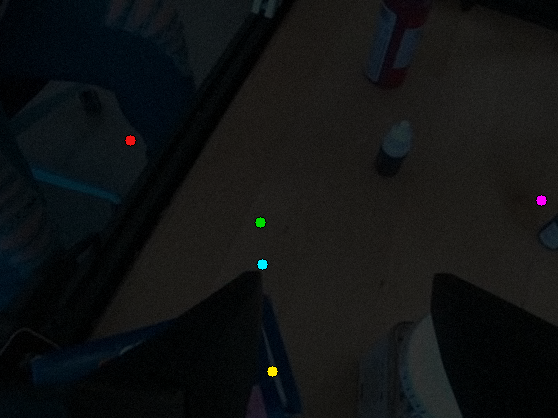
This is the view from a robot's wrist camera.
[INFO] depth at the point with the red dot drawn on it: 131.8 centimetres
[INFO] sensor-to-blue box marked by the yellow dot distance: 13.5 centimetres
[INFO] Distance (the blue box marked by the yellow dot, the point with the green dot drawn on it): 16.9 centimetres
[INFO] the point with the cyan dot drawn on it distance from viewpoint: 28.5 centimetres
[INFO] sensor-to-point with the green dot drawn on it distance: 29.9 centimetres
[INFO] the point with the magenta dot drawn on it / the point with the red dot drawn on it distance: 118.8 centimetres
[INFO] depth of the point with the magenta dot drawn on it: 31.3 centimetres
